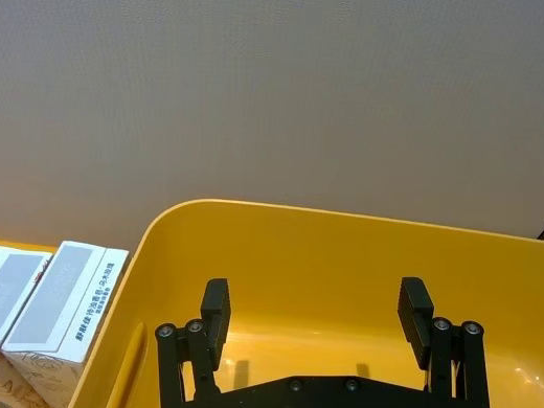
(1) Of the point at <356, 236> and the point at <223, 363>, which has the smaller depth?
Solution: Of the point at <356, 236> and the point at <223, 363>, nearest the camera position is the point at <356, 236>.
(2) What's the depth to the point at <330, 271>?
Solution: The point at <330, 271> appears at a camera distance of 0.261 meters.
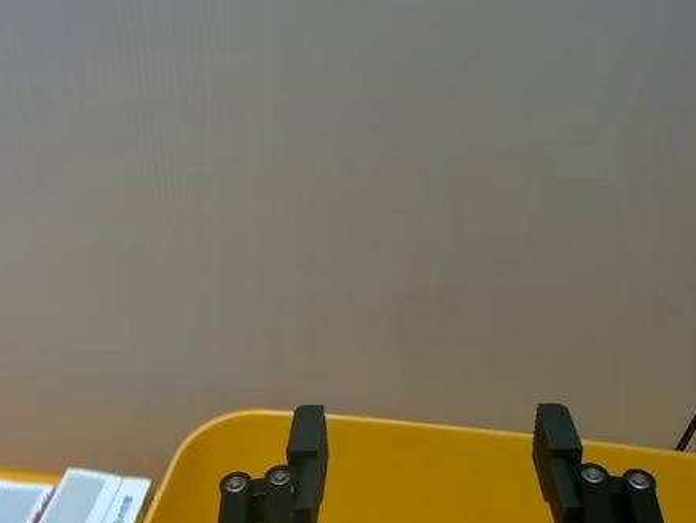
(3) What's the depth to the point at <637, 230>?
Solution: The point at <637, 230> appears at a camera distance of 0.217 meters.
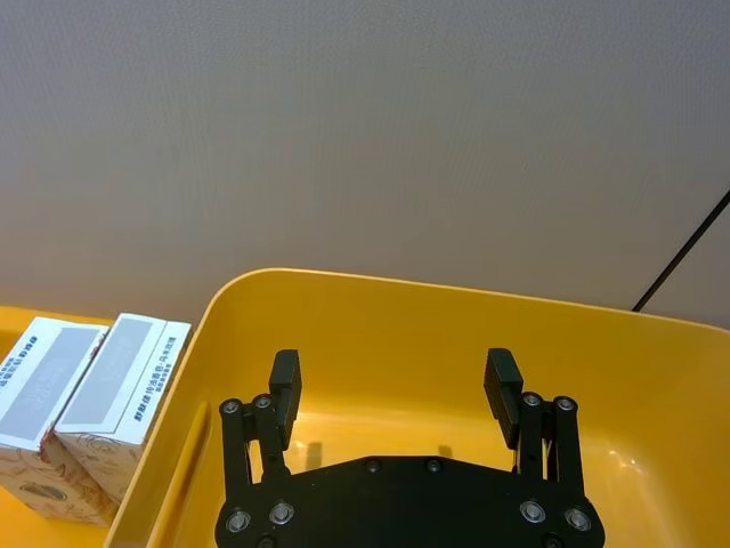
(4) What's the depth to the point at <451, 187>?
Solution: The point at <451, 187> appears at a camera distance of 0.199 meters.
